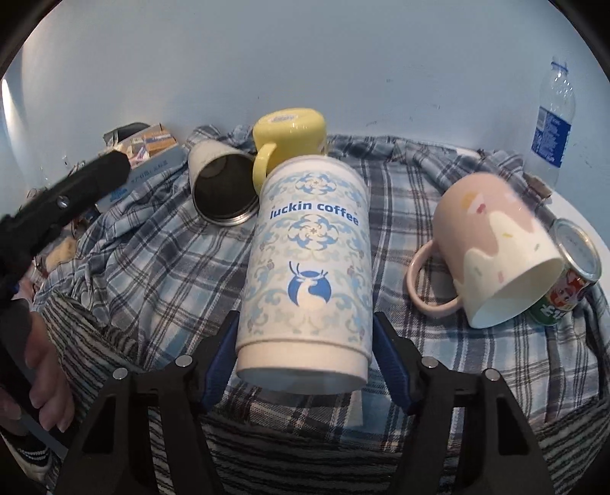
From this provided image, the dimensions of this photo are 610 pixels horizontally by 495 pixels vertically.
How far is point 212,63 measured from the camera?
1.058 ft

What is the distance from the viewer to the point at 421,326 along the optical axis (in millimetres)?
146

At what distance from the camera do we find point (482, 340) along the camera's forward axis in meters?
0.126

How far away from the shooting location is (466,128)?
0.994ft

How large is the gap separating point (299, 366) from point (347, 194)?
9.5 cm

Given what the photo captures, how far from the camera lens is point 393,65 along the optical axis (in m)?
0.269

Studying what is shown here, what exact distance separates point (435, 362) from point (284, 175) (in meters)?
0.127

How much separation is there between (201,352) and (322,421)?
88mm

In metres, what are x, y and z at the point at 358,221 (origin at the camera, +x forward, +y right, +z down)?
(0.122, 0.029, -0.018)

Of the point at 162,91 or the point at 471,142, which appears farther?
the point at 162,91

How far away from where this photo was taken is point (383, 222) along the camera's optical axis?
0.736 ft

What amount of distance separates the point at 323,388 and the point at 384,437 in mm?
63

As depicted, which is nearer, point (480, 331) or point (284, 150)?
point (480, 331)

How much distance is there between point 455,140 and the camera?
0.330 meters

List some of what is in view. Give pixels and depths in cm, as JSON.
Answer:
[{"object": "paper cup", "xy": [309, 266], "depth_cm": 9.7}]

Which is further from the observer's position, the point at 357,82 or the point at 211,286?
the point at 357,82

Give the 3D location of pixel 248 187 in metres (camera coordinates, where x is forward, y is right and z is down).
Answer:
(0.256, -0.063, -0.077)

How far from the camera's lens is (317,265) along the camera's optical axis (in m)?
0.097
